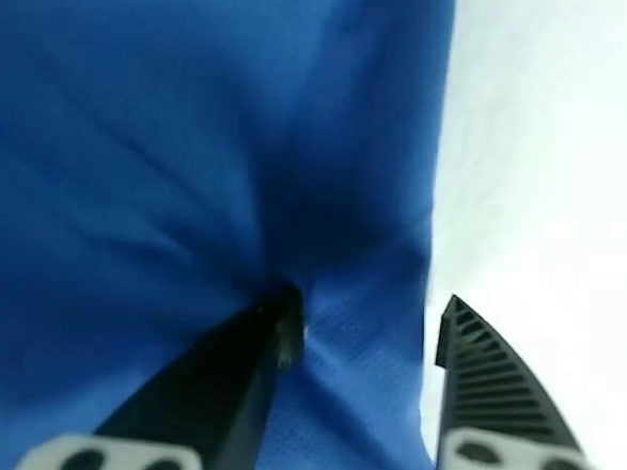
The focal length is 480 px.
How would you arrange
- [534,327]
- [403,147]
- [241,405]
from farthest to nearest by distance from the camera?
1. [534,327]
2. [403,147]
3. [241,405]

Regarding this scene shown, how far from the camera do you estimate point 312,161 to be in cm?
11.6

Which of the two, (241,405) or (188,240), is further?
(188,240)

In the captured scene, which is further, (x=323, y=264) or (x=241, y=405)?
(x=323, y=264)

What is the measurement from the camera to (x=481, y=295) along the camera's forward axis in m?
0.13

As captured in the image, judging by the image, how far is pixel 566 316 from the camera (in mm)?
135

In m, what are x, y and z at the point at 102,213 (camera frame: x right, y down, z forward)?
(-0.051, -0.005, 0.117)

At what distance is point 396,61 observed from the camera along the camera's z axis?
105 millimetres

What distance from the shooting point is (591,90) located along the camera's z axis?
0.366 feet

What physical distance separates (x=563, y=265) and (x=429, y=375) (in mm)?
47

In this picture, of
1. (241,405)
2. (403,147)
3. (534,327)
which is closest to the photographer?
(241,405)

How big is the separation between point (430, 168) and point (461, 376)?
0.05 meters

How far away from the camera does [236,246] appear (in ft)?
0.40

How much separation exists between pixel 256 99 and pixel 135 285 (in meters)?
0.06

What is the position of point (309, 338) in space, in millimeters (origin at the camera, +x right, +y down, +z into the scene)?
(-1, 27, 125)

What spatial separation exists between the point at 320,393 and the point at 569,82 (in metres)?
0.10

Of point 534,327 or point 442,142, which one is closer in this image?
point 442,142

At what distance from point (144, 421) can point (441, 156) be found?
0.277 ft

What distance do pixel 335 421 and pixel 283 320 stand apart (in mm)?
37

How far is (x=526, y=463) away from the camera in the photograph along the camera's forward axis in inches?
2.85

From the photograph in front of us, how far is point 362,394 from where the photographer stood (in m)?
0.13

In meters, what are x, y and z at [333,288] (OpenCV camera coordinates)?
(0.005, 0.014, 0.125)

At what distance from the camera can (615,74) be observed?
0.363 feet
